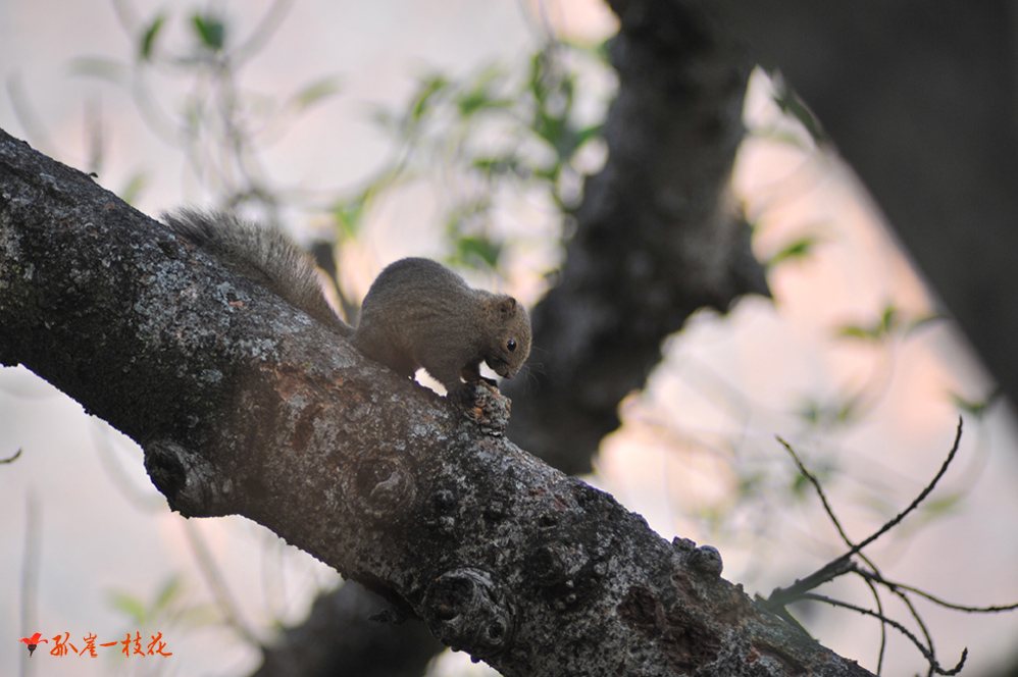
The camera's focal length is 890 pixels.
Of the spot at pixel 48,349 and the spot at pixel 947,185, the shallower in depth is the spot at pixel 947,185.
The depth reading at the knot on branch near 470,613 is 559 millimetres.
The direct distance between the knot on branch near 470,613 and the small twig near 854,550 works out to 263 millimetres.
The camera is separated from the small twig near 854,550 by 604 millimetres.
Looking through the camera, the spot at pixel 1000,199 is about 299 millimetres away.
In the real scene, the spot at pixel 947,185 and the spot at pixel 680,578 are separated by 365 millimetres, point to point.
